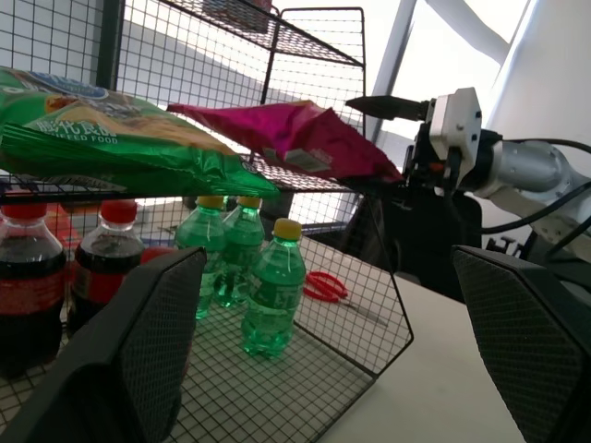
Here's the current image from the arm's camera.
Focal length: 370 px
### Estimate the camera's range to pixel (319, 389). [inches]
15.1 in

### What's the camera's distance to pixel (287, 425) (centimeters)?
32.9 cm

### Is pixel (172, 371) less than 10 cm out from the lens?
Yes

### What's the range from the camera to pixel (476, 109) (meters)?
0.283 m

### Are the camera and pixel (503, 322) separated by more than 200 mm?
No

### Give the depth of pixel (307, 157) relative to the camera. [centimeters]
30.2 cm

